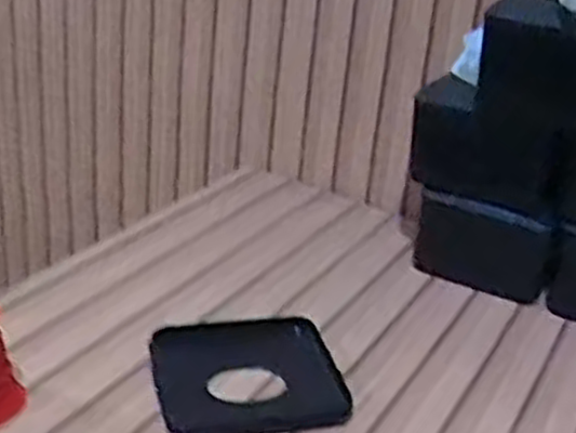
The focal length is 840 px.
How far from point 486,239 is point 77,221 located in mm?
611

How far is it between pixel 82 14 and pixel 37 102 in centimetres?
15.0

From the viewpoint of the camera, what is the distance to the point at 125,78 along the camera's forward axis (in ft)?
3.41

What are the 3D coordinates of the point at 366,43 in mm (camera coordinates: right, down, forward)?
(82, -179, 864)

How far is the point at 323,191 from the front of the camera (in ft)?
3.03

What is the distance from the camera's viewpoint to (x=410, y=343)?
2.215 ft

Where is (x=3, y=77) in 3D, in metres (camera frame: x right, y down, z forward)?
(-0.374, -0.184, 1.147)

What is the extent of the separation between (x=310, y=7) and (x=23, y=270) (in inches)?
23.08

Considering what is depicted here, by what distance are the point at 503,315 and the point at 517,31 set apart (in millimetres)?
254

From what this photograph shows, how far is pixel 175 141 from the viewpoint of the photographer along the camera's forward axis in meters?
1.03

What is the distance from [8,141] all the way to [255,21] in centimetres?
44.3

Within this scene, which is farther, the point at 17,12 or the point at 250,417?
the point at 17,12

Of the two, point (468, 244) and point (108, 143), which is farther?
point (108, 143)

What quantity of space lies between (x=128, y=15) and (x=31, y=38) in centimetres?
16.3

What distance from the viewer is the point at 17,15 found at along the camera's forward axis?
109.5 centimetres

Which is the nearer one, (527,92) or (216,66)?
(527,92)

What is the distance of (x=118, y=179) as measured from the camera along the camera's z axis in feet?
3.57

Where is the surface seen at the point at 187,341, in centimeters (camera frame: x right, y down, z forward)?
(-7.2, 9.0, 61.5)

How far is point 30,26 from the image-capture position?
42.92 inches

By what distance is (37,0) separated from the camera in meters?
1.07

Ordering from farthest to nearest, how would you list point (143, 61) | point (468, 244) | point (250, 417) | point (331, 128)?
point (143, 61), point (331, 128), point (468, 244), point (250, 417)

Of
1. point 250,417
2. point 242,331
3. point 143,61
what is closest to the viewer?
point 250,417

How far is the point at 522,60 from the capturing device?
25.69 inches
